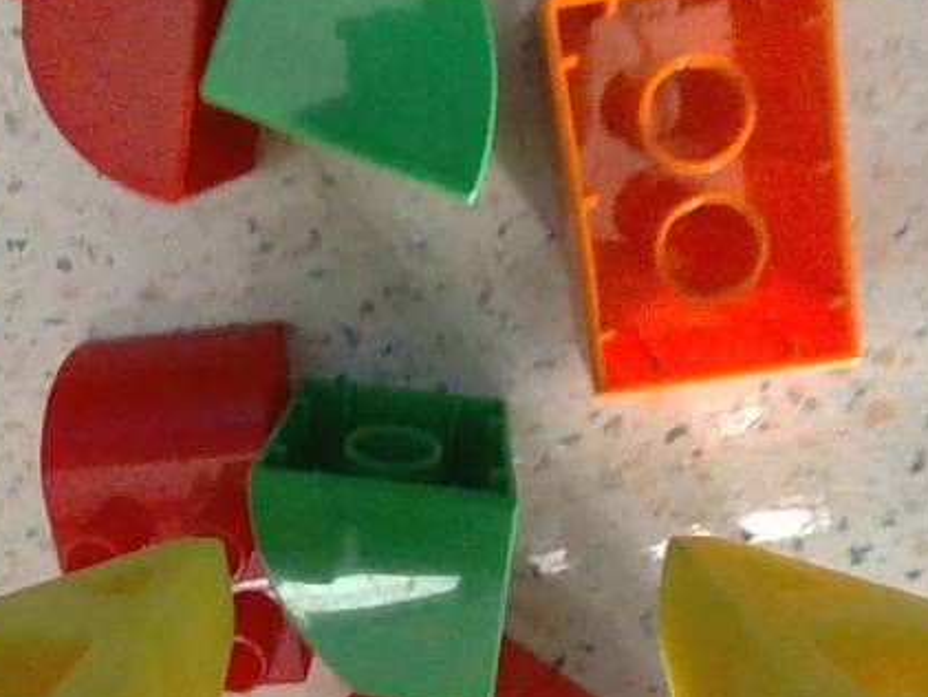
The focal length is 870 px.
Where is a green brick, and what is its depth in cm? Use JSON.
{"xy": [384, 550], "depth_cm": 10.1}
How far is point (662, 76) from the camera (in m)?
0.097
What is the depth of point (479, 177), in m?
0.091
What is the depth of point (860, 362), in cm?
12.6
